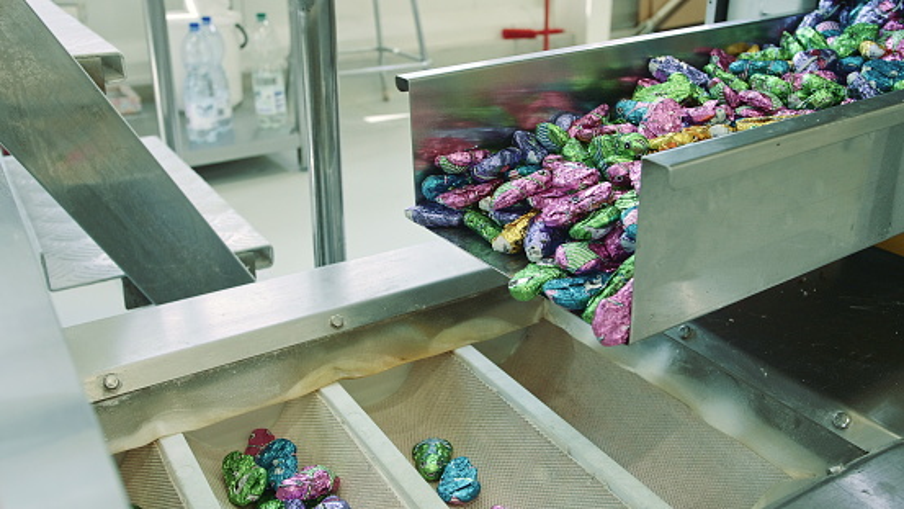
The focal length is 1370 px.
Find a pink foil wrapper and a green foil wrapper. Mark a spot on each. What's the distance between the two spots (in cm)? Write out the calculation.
Pink foil wrapper: pixel (576, 205), depth ~ 75.9 cm
Green foil wrapper: pixel (671, 90), depth ~ 86.7 cm
Gap in the image plane ~ 10.4 cm
Depth gap = 86.7 - 75.9 = 10.8 cm
Total distance = sqrt(gap in the image plane**2 + depth gap**2) = sqrt(10.4**2 + 10.8**2) = 15.0 cm
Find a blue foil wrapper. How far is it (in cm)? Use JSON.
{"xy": [576, 290], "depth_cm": 71.2}
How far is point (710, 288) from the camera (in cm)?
65.0
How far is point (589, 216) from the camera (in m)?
0.758
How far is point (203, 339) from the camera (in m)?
0.762
